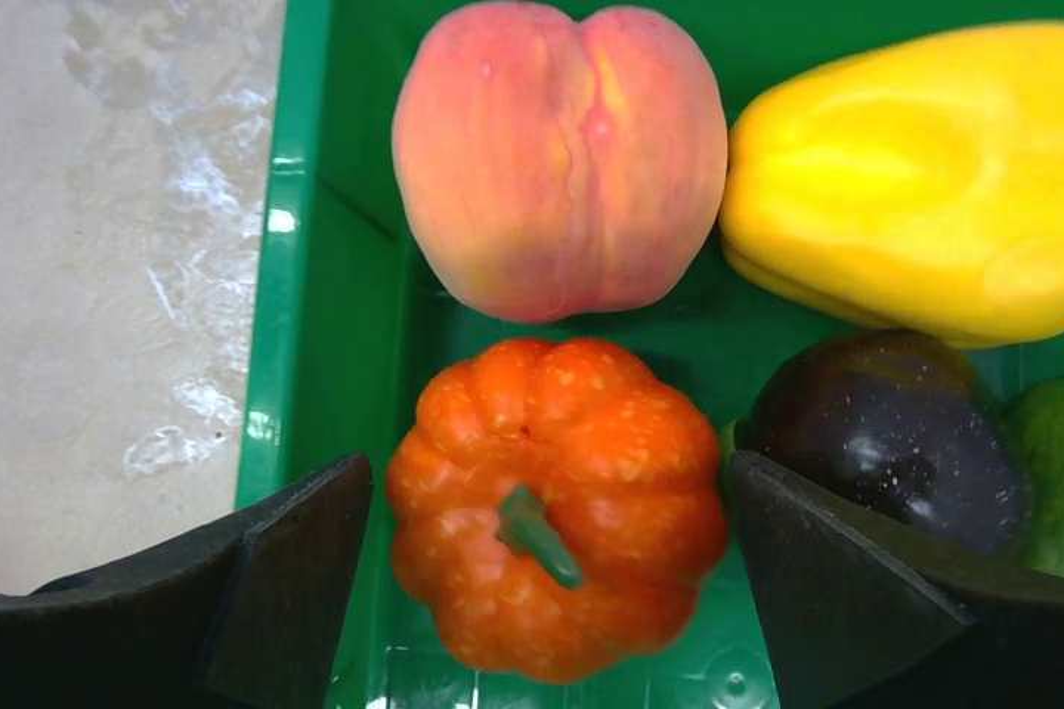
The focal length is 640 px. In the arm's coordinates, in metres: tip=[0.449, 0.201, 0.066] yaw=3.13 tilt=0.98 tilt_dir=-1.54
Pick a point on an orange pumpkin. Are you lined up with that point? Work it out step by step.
Orange pumpkin: at (556, 504)
Spot straight below the gripper: (550, 476)
Offset right in the image ≈ 0.002 m
Offset up in the image ≈ -0.006 m
Image right, in the arm's axes = (cos(yaw), sin(yaw)) = (cos(3.13), sin(3.13)) = (-1.000, 0.012)
Image up, in the arm's axes = (-sin(yaw), cos(yaw)) = (-0.012, -1.000)
Move = offset right × image right + offset up × image up = 0.002 × (-1.000, 0.012) + (-0.006) × (-0.012, -1.000) = (-0.002, 0.006) m
Goal = tip + move = (0.449, 0.201) + (-0.002, 0.006) = (0.447, 0.207) m
Length of the move = √((-0.002)² + 0.006²) = 0.006 m
Lined up (within 0.02 m)? 0.006 < 0.02, so yes
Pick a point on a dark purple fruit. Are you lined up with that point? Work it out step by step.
Dark purple fruit: at (882, 445)
Spot straight below the gripper: (550, 476)
Offset right in the image ≈ 0.065 m
Offset up in the image ≈ 0.006 m
Image right, in the arm's axes = (cos(yaw), sin(yaw)) = (cos(3.13), sin(3.13)) = (-1.000, 0.012)
Image up, in the arm's axes = (-sin(yaw), cos(yaw)) = (-0.012, -1.000)
Move = offset right × image right + offset up × image up = 0.065 × (-1.000, 0.012) + 0.006 × (-0.012, -1.000) = (-0.065, -0.005) m
Goal = tip + move = (0.449, 0.201) + (-0.065, -0.005) = (0.384, 0.196) m
Length of the move = √((-0.065)² + (-0.005)²) = 0.065 m
Lined up (within 0.02 m)? 0.065 ≥ 0.02, so no
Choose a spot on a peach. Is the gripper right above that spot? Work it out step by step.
Peach: at (559, 155)
Spot straight below the gripper: (550, 476)
Offset right in the image ≈ 0.004 m
Offset up in the image ≈ 0.062 m
Image right, in the arm's axes = (cos(yaw), sin(yaw)) = (cos(3.13), sin(3.13)) = (-1.000, 0.012)
Image up, in the arm's axes = (-sin(yaw), cos(yaw)) = (-0.012, -1.000)
Move = offset right × image right + offset up × image up = 0.004 × (-1.000, 0.012) + 0.062 × (-0.012, -1.000) = (-0.005, -0.062) m
Goal = tip + move = (0.449, 0.201) + (-0.005, -0.062) = (0.444, 0.139) m
Length of the move = √((-0.005)² + (-0.062)²) = 0.062 m
Lined up (within 0.02 m)? 0.062 ≥ 0.02, so no
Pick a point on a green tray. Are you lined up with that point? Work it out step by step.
Green tray: at (297, 296)
Spot straight below the gripper: (550, 476)
Offset right in the image ≈ -0.053 m
Offset up in the image ≈ 0.038 m
Image right, in the arm's axes = (cos(yaw), sin(yaw)) = (cos(3.13), sin(3.13)) = (-1.000, 0.012)
Image up, in the arm's axes = (-sin(yaw), cos(yaw)) = (-0.012, -1.000)
Move = offset right × image right + offset up × image up = -0.053 × (-1.000, 0.012) + 0.038 × (-0.012, -1.000) = (0.053, -0.039) m
Goal = tip + move = (0.449, 0.201) + (0.053, -0.039) = (0.502, 0.162) m
Length of the move = √(0.053² + (-0.039)²) = 0.066 m
Lined up (within 0.02 m)? 0.066 ≥ 0.02, so no
